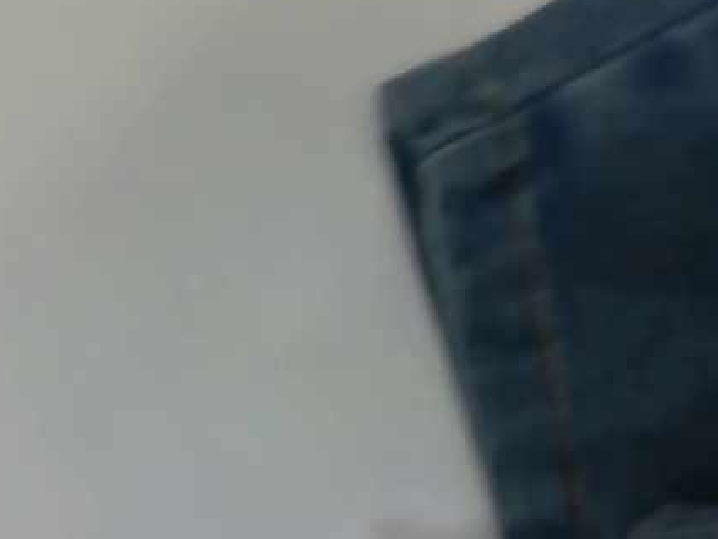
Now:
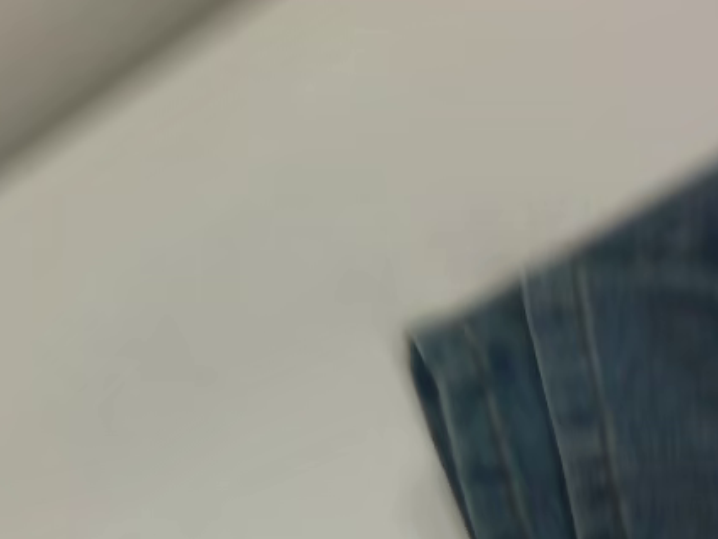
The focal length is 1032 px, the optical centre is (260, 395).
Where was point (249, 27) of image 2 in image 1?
out of view
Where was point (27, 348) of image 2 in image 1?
out of view
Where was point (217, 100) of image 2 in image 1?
out of view
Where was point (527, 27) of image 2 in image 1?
out of view
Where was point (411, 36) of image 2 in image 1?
out of view
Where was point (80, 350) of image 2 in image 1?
out of view
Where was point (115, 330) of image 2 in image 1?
out of view
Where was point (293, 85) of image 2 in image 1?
out of view
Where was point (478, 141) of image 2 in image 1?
out of view
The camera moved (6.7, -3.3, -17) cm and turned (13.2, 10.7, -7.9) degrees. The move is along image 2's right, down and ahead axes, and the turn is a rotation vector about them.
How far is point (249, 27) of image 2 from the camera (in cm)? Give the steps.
Match in image 1: out of view, so can't triangulate
Estimated depth ≈ 36.5 cm
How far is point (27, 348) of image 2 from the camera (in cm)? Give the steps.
Match in image 1: out of view, so can't triangulate
Estimated depth ≈ 37.1 cm
